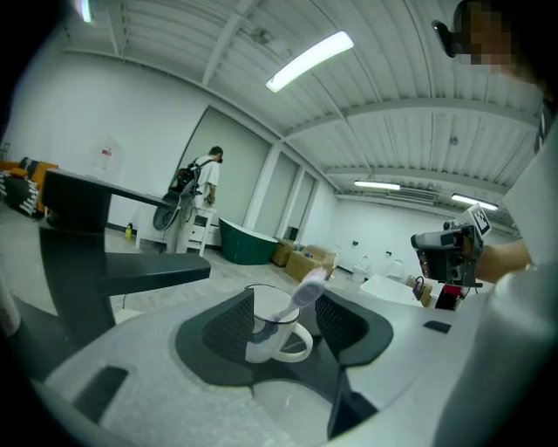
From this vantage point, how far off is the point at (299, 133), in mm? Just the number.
2290
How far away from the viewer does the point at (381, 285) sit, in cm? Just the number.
168
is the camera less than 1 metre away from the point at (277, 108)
Nope
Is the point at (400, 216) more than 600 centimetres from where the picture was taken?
Nope
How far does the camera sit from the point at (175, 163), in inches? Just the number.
67
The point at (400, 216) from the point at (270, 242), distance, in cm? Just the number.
394
